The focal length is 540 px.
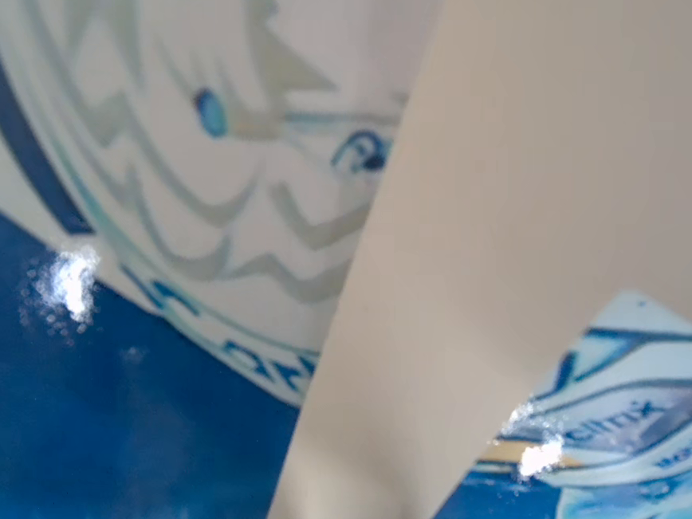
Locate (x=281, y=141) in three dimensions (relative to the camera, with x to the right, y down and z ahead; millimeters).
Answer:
(-8, -13, 61)

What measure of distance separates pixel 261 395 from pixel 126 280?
0.02 m

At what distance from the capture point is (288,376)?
0.08 metres

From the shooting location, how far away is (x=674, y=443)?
89mm

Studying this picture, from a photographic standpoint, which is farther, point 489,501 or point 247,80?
point 489,501

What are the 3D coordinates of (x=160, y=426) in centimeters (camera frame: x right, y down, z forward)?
(-2.7, 2.3, 7.7)

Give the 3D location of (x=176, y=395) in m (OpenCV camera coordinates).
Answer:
(-0.024, 0.018, 0.075)

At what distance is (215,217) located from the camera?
0.06 metres

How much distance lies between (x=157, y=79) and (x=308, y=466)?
58mm

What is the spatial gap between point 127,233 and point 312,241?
0.073 ft

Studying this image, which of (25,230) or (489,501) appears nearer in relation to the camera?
(25,230)

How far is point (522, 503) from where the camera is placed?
9.2 centimetres

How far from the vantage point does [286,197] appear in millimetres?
64

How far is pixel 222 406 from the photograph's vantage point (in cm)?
7.7

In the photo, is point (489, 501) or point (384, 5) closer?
point (384, 5)

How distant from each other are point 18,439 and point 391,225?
0.195 feet

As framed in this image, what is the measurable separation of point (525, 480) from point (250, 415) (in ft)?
0.16

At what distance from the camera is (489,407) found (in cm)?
8.2

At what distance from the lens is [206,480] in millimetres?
83

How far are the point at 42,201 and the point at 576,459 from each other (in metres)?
0.09

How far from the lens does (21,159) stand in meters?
0.06
